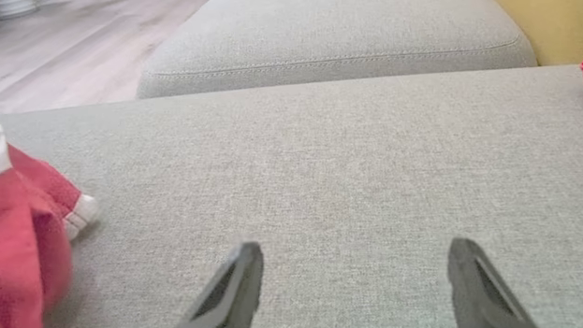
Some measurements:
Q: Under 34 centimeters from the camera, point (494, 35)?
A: no
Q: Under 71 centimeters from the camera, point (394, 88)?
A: yes
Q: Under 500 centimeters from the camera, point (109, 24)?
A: yes
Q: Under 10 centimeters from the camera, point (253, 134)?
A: no
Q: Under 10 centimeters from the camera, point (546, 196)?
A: no
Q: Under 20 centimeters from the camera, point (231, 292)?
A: yes
